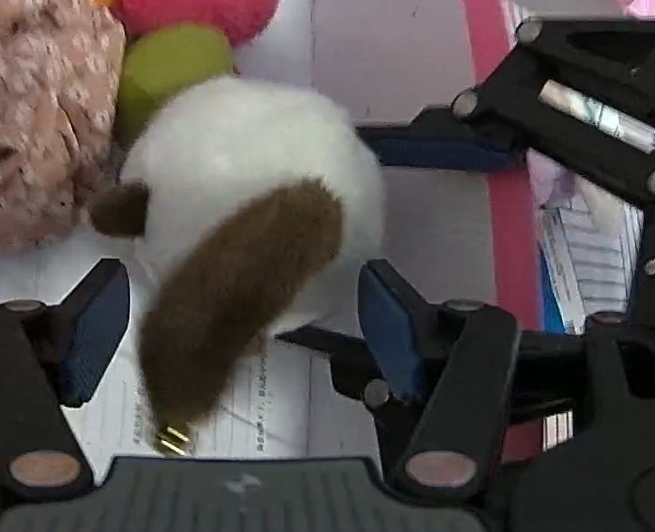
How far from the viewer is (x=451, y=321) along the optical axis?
0.364 feet

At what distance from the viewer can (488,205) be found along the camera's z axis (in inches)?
7.53

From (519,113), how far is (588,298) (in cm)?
24.3

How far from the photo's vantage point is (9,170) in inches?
6.81

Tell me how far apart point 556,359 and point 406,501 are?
1.89 inches

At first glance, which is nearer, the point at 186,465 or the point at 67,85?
the point at 186,465

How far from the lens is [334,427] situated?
0.765 ft

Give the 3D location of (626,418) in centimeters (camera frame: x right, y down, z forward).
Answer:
(3.5, 1.9, 7.3)

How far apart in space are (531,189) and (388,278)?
0.236 feet

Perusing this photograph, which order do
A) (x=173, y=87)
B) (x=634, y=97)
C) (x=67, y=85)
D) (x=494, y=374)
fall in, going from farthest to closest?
(x=173, y=87) > (x=67, y=85) > (x=634, y=97) > (x=494, y=374)

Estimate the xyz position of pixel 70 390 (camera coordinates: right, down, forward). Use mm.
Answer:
(-40, 21, 101)

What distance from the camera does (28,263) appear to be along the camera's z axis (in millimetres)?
202

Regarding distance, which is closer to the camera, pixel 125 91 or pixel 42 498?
pixel 42 498

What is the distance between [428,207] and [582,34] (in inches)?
2.86

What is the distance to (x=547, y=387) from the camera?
0.10m

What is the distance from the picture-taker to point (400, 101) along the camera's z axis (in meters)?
0.23

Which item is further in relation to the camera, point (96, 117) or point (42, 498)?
point (96, 117)

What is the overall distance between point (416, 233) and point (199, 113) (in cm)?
8.3

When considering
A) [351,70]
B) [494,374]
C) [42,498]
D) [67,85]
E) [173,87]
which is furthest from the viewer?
[351,70]

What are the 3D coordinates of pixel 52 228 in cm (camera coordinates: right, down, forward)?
(-8.7, -1.0, 20.3)

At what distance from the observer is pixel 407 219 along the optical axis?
0.22m

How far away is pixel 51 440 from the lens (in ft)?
0.22
